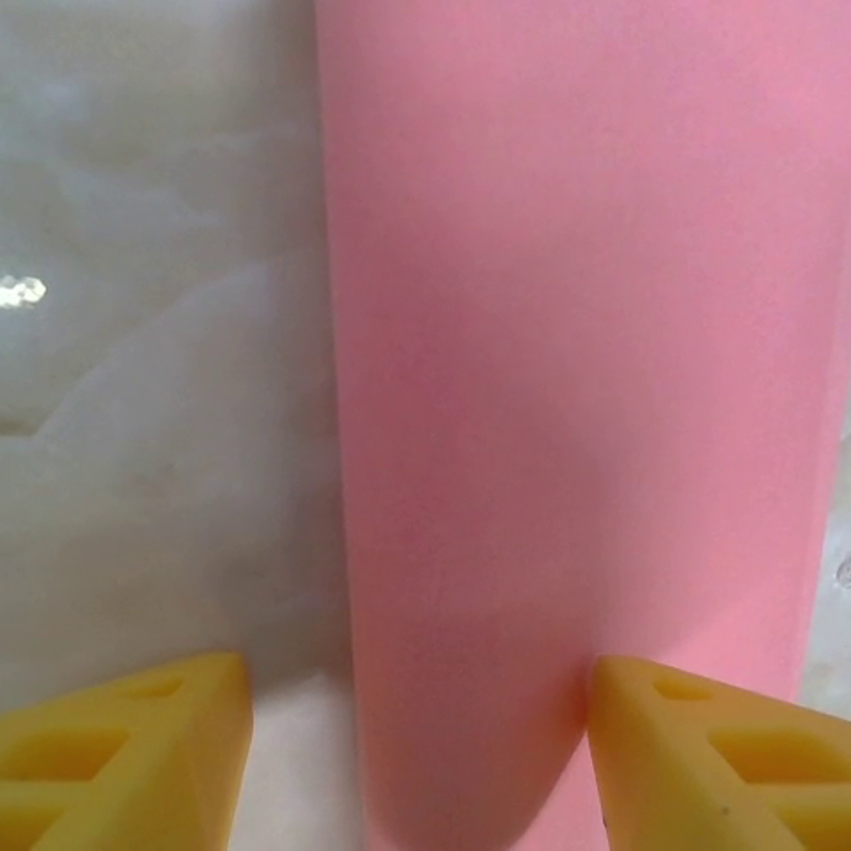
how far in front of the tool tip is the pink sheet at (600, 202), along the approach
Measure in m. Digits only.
0.02
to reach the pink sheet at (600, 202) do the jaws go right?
yes
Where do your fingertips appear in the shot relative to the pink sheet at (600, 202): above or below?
below
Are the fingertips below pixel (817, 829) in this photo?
no
